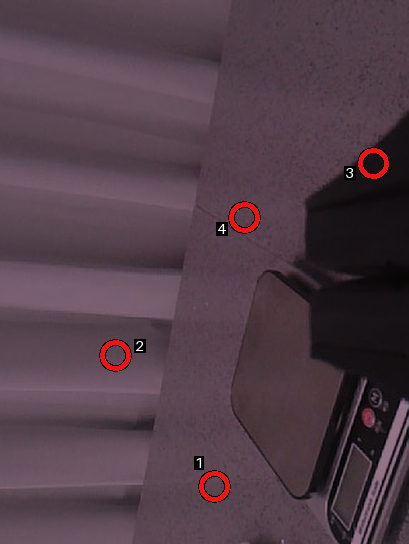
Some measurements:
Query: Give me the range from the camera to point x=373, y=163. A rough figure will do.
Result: 88 mm.
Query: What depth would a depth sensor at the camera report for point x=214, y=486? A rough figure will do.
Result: 670 mm.
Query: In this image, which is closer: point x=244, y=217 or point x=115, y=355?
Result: Point x=244, y=217.
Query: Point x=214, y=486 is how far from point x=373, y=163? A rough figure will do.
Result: 631 mm.
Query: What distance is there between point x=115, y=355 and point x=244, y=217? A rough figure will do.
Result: 296 mm.
